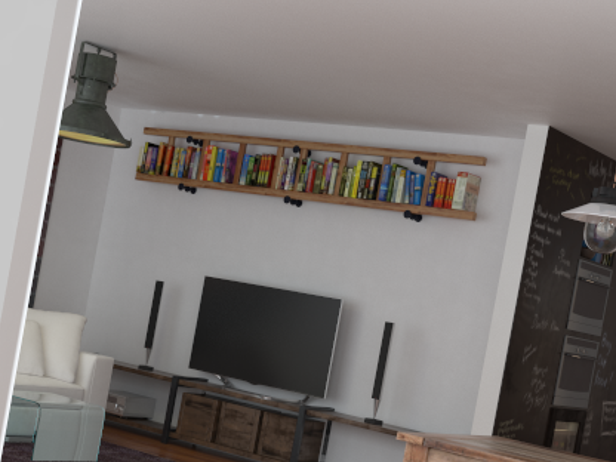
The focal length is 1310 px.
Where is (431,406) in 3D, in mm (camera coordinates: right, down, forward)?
(828, 1178, 8797)

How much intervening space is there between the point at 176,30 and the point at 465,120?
217 cm

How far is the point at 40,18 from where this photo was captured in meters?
4.20

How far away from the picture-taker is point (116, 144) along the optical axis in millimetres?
8085

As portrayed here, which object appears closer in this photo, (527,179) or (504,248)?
(527,179)

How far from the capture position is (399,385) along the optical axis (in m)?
8.96

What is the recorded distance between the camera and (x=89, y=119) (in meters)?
7.79

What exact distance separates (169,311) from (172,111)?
1588 millimetres

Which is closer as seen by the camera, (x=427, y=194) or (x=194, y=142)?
(x=427, y=194)

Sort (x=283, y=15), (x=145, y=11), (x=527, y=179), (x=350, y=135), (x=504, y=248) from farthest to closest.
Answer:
1. (x=350, y=135)
2. (x=504, y=248)
3. (x=527, y=179)
4. (x=145, y=11)
5. (x=283, y=15)

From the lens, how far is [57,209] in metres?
10.3

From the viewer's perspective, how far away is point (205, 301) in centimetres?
974

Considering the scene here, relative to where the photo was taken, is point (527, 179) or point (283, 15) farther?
point (527, 179)

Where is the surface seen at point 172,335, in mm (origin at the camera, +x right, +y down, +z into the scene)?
(-1051, 809, 10116)

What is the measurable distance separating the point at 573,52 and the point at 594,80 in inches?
22.2

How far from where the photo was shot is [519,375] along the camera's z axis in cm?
814

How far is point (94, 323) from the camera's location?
34.7 ft

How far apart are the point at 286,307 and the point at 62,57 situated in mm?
5274

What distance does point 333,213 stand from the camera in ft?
31.0

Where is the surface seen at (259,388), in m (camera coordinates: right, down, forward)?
(-0.35, 1.16, 9.59)

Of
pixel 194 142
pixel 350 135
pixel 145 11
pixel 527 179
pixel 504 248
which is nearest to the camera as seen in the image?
pixel 145 11

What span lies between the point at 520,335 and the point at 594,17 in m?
3.11

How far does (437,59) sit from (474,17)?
102 cm
